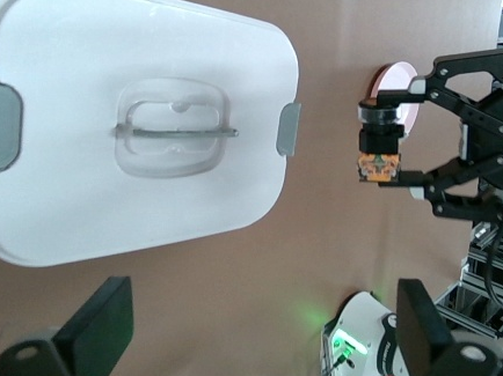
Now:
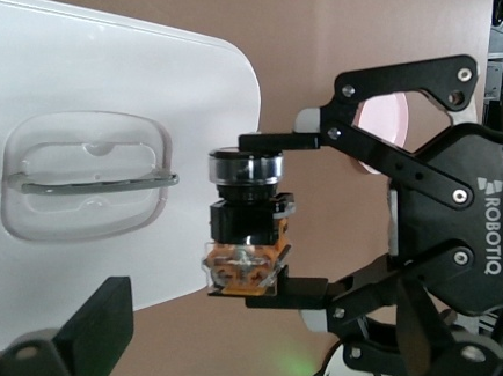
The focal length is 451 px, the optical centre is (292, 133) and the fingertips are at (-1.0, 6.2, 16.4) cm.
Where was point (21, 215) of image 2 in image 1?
[126, 155]
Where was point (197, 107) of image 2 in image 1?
[250, 76]
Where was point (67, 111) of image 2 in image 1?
[158, 77]
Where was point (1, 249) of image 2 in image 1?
[114, 179]
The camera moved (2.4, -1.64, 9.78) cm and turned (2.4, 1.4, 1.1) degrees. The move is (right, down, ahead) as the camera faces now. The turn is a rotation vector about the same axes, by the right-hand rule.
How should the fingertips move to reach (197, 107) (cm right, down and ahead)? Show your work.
Match in image 1: (250, 76)
Lens distortion: small
With the camera's turn undone = (250, 76) rotated by (-2.4, -1.4, -1.1) degrees = (238, 96)
Disparity in x = 238 - 197 = 41 px
Pixels from centre = 238 - 292 = -54 px
Depth = (focal length * move right - pixels from centre * move ahead) / disparity = (451 * 2.4 - (-54) * 9.78) / 41 = (1082.4 - (-528.12)) / 41 = 1610.52 / 41 = 39.3 cm
Right of the camera = (x - centre x) * depth / focal length = (197 - 292) * 39.3 / 451 = -8.3 cm
Down from the camera = (y - centre y) * depth / focal length = (107 - 133) * 39.3 / 451 = -2.3 cm
Offset = (right, down, depth) - fingertips = (-8.3, -2.3, 39.3) - (-1.0, 6.2, 16.4) = (-7.3, -8.5, 22.9) cm
Would the fingertips close on that exact spot? no
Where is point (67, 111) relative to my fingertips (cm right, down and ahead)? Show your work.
Match in image 1: (158, 77)
Lens distortion: small
With the camera's turn undone = (158, 77) rotated by (-2.4, -1.4, -1.1) degrees = (146, 98)
Disparity in x = 146 - 67 = 79 px
Pixels from centre = 146 - 292 = -146 px
Depth = (focal length * move right - pixels from centre * move ahead) / disparity = (451 * 2.4 - (-146) * 9.78) / 79 = (1082.4 - (-1427.88)) / 79 = 2510.28 / 79 = 31.8 cm
Right of the camera = (x - centre x) * depth / focal length = (67 - 292) * 31.8 / 451 = -15.9 cm
Down from the camera = (y - centre y) * depth / focal length = (111 - 133) * 31.8 / 451 = -1.6 cm
Offset = (right, down, depth) - fingertips = (-15.9, -1.6, 31.8) - (-1.0, 6.2, 16.4) = (-14.9, -7.8, 15.4) cm
Would the fingertips close on that exact spot? no
